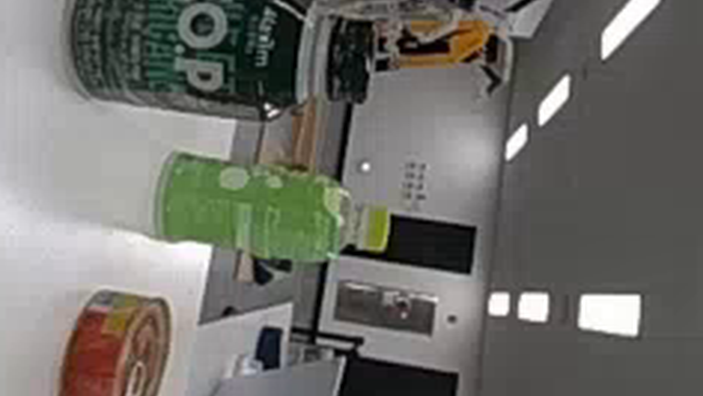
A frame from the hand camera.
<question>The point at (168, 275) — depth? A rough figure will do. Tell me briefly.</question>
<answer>I'd say 0.47 m.</answer>
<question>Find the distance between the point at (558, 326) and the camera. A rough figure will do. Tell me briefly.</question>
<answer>5.83 m from the camera.</answer>
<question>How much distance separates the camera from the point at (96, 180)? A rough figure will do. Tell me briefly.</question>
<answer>About 0.32 m.</answer>
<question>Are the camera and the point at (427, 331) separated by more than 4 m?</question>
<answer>yes</answer>
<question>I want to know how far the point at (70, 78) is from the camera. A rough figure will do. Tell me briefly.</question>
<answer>0.28 m from the camera.</answer>
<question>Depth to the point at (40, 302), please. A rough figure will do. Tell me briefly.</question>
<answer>Estimated at 0.29 m.</answer>
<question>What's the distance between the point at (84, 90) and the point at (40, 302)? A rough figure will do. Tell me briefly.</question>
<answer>roughly 0.10 m</answer>
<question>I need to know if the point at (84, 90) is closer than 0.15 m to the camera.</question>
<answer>no</answer>
